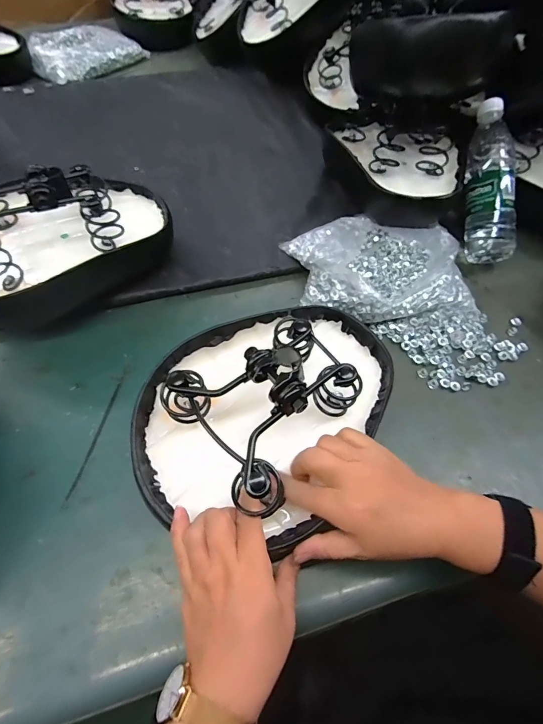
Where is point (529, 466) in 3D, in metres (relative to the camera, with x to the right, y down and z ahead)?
(0.287, 0.116, 0.408)

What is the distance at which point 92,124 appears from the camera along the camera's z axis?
0.733 meters

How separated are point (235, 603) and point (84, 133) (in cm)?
83.4

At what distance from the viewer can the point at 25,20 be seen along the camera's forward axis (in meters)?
1.511

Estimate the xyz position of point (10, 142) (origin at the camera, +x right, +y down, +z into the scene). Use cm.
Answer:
(-48.3, -40.6, 68.0)

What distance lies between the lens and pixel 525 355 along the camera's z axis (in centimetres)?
47.6

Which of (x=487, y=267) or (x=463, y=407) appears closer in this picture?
(x=463, y=407)

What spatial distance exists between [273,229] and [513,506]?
0.471 m

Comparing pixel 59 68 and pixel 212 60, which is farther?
pixel 212 60

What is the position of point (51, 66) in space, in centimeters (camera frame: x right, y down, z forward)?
(-50.0, -67.0, 83.3)

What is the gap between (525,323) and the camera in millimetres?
506

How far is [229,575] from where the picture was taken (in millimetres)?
277

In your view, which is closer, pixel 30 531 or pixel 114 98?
pixel 30 531

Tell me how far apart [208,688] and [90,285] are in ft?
1.431

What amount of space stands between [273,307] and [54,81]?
0.787m

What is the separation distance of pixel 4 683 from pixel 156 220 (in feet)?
1.651

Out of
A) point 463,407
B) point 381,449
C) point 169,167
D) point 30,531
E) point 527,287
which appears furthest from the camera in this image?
point 169,167

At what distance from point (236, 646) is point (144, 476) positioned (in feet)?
0.512

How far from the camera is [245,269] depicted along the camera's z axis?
535 millimetres

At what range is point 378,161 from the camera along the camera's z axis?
0.528m

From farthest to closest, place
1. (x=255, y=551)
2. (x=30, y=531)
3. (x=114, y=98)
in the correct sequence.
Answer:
(x=114, y=98) > (x=30, y=531) > (x=255, y=551)

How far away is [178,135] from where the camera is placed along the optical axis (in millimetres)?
732

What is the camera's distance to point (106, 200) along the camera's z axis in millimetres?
499
